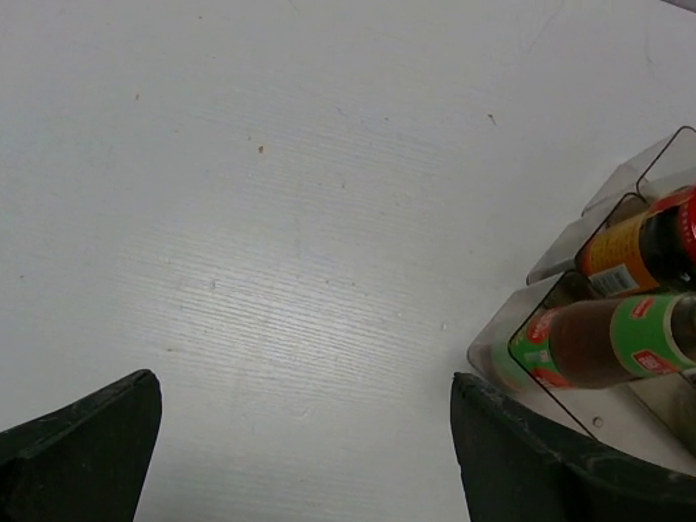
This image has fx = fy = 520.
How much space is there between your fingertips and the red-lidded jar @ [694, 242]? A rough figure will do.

That's about 243 mm.

